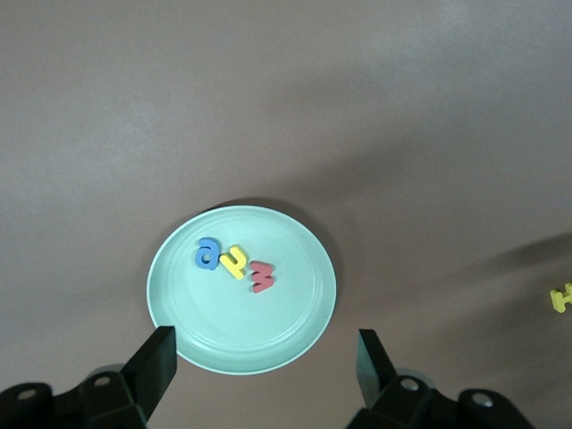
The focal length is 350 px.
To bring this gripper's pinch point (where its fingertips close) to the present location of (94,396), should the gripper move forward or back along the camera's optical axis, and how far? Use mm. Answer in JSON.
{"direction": "back", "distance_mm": 65}

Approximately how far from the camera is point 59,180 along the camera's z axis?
0.341 metres

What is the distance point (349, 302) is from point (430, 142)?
202mm

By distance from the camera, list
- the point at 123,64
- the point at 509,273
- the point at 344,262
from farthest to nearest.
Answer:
the point at 509,273 → the point at 344,262 → the point at 123,64

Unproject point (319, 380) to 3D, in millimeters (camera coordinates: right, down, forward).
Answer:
(39, 205, 437)

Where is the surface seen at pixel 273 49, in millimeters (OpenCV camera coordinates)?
(-15, -161, 328)

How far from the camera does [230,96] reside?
33.6 cm

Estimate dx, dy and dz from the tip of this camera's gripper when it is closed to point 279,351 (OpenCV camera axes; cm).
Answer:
(-0.1, 9.2, 23.7)

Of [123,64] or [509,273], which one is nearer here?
[123,64]

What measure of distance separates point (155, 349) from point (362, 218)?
29.1 centimetres

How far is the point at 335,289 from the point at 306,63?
9.14 inches

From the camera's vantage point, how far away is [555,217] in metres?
0.409

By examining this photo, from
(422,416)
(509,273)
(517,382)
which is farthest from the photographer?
(517,382)

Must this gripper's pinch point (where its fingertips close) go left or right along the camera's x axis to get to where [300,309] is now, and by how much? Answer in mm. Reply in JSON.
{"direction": "right", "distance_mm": 24}

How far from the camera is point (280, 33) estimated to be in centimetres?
32.5

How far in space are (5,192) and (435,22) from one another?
0.455m

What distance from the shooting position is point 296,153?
357 mm

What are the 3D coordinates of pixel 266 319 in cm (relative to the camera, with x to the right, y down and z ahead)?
(-2.5, 11.6, 39.9)

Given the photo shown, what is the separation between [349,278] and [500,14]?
12.25 inches

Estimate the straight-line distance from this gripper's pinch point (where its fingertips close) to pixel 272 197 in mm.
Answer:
220

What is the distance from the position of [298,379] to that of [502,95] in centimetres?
40.1

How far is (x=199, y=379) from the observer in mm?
419

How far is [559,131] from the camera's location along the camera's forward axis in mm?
380

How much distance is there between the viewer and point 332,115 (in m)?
0.351

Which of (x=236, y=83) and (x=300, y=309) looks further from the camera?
(x=300, y=309)

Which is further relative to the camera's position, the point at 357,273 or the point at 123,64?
the point at 357,273

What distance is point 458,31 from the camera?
34.0 cm
